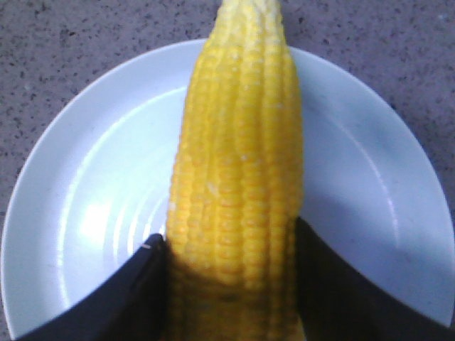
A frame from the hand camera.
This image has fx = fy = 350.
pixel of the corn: <239, 192>
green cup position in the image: no green cup in this image
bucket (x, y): no bucket visible
